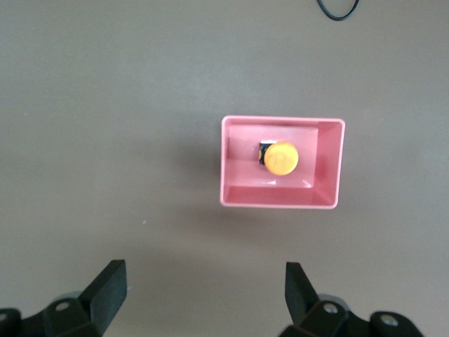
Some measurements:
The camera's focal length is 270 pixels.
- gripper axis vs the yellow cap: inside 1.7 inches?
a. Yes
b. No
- b.
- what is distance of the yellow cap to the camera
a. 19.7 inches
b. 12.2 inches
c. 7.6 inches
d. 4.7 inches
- b.
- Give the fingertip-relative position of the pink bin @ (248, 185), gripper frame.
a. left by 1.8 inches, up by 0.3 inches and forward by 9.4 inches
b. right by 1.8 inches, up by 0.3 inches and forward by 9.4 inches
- b.
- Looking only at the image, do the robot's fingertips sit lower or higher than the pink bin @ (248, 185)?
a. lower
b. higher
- a.
